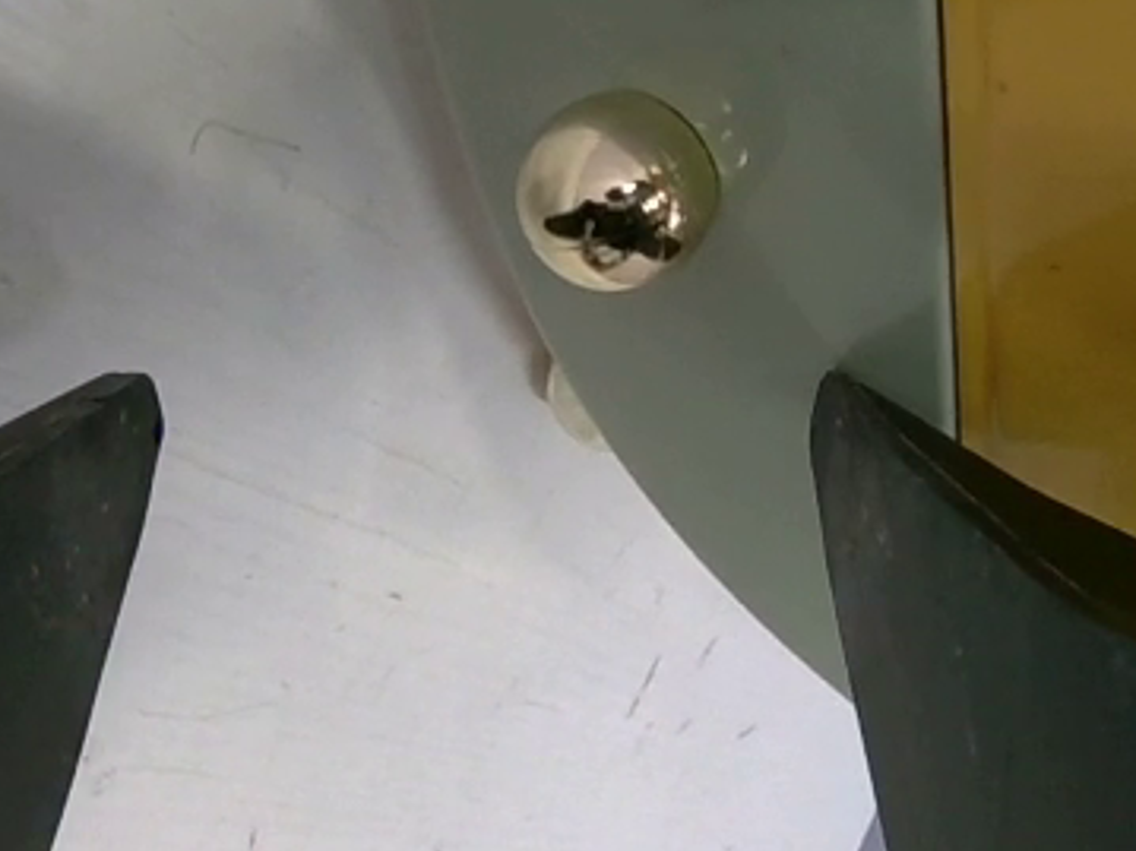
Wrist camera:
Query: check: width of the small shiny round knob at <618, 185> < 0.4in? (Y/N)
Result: N
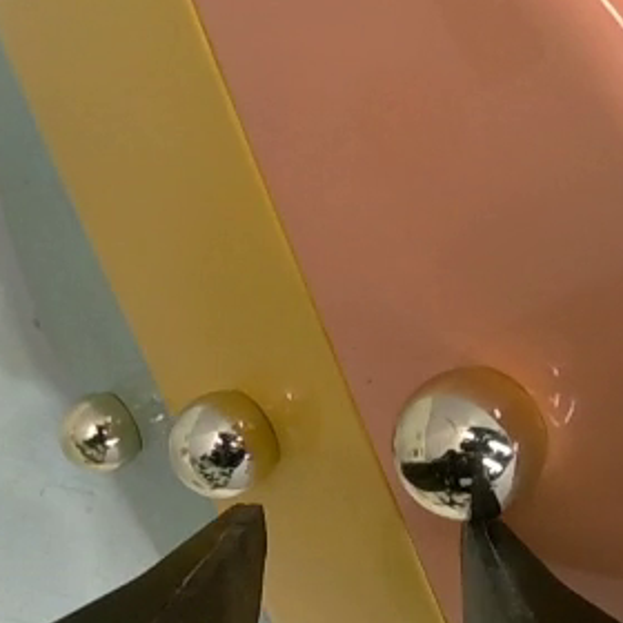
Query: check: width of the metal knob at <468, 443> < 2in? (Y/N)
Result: Y
